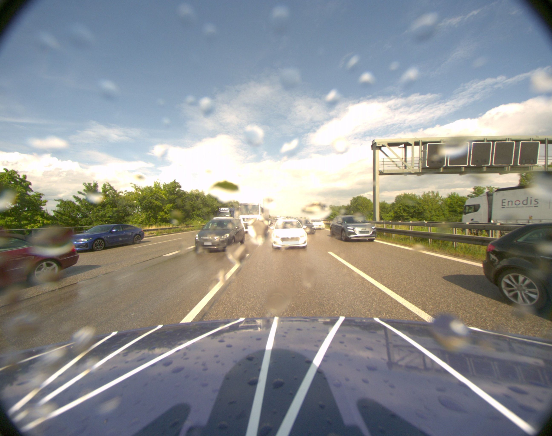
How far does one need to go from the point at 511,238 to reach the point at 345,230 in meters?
8.62

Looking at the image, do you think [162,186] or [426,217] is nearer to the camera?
[162,186]

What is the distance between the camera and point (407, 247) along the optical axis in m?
9.76

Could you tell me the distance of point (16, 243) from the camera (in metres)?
4.71

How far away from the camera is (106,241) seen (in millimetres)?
11140

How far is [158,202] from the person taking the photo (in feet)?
98.5

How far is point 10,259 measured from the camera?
4.45 m

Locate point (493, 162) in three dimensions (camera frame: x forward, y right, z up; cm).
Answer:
(1504, 1677, 444)

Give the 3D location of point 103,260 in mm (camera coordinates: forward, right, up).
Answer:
(8612, -7696, -1771)

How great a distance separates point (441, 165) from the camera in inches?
610

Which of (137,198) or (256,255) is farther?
(137,198)

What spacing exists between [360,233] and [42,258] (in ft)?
41.7

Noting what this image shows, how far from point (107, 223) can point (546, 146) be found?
46.2 metres

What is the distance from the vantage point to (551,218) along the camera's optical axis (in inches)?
522

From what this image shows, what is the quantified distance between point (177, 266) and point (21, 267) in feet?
11.7

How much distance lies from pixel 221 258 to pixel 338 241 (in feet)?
26.1

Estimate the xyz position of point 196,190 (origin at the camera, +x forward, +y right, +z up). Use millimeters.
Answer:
(50289, -20834, 7720)

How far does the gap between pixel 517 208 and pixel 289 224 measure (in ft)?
62.5

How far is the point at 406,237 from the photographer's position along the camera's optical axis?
33.9 feet

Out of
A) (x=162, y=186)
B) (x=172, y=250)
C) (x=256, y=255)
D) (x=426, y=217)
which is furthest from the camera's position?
(x=426, y=217)

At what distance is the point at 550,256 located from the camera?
314 cm

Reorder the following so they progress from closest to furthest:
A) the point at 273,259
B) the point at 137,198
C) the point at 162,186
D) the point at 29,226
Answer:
1. the point at 273,259
2. the point at 29,226
3. the point at 137,198
4. the point at 162,186

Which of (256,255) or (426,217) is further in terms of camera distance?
(426,217)
